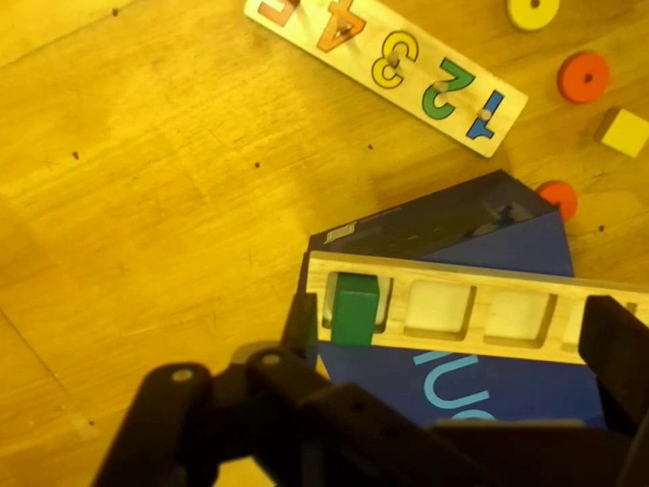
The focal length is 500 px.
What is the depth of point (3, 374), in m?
0.47
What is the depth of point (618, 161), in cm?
40.7
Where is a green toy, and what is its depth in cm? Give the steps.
Position in the image: (355, 314)
Edge pixels: (352, 345), (359, 273)
Size in pixels = √((359 - 352)² + (345 - 273)²) = 72 px
Actual size ≈ 4.2 cm
Distance = focal length · actual size / size in pixels = 500 · 4.2 / 72 = 29.2 cm
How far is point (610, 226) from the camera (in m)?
0.43
